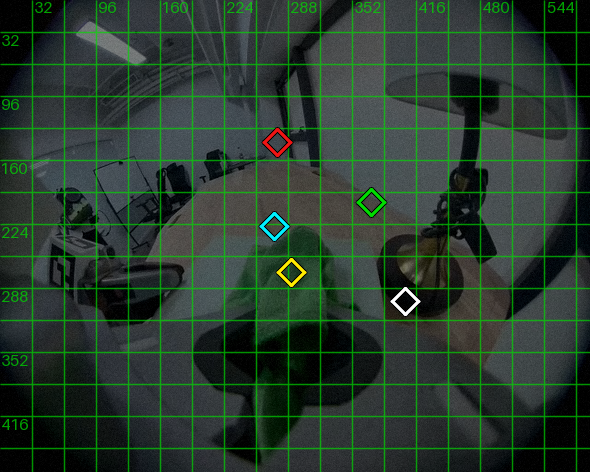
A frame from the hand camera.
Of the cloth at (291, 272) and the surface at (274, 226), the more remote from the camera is the surface at (274, 226).
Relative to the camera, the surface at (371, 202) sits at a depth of 13.0 inches.
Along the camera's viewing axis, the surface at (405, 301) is 5.0 inches out.
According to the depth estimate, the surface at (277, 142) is 76.0 inches from the camera.
